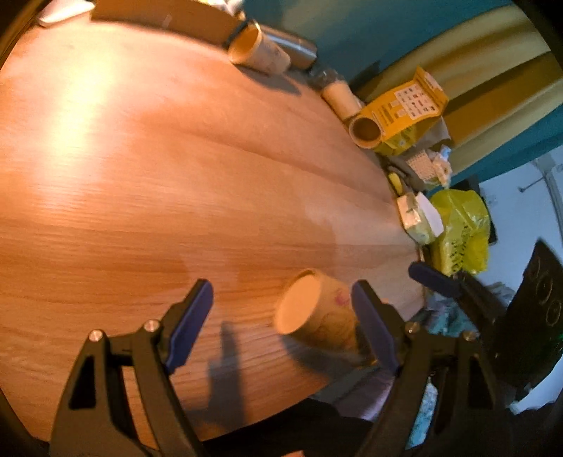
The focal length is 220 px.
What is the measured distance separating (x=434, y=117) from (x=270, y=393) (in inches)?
24.36

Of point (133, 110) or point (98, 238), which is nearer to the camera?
point (98, 238)

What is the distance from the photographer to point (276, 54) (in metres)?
0.261

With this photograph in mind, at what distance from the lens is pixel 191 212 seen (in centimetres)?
15.1

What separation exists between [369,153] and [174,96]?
1.509 ft

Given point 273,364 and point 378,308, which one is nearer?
point 378,308

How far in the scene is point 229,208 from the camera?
175mm

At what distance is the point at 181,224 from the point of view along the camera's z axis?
0.143m

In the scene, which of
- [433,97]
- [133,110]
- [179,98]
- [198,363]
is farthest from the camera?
[433,97]

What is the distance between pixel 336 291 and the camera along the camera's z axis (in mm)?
143

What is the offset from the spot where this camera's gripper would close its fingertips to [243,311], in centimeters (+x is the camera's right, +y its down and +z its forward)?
(-2.7, 2.8, 2.0)

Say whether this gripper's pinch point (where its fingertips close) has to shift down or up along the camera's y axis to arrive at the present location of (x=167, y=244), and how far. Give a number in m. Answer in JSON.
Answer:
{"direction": "up", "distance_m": 0.024}

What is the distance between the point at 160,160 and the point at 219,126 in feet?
0.264

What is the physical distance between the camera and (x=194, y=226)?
149mm

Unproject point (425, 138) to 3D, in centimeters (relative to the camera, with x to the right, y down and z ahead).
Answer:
(44.1, -27.3, 50.8)

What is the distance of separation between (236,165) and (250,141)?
0.043 m

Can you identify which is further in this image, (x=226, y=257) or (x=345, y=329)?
(x=226, y=257)

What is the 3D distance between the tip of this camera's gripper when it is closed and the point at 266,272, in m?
0.048

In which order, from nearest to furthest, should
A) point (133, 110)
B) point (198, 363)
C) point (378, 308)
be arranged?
point (378, 308)
point (198, 363)
point (133, 110)

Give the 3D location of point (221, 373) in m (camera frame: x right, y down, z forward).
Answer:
(-0.040, 0.101, 0.121)

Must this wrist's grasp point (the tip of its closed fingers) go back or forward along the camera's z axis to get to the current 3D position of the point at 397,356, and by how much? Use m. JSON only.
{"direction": "back", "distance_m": 0.071}

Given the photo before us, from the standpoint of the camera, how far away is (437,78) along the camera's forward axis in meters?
0.415

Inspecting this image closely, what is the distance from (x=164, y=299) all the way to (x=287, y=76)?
44.7 centimetres

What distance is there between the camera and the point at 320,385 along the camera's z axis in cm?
16.7

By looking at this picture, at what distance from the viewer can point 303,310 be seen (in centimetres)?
14.0

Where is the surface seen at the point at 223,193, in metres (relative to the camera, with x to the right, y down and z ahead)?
(-0.047, -0.029, 0.176)

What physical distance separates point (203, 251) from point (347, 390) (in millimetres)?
847
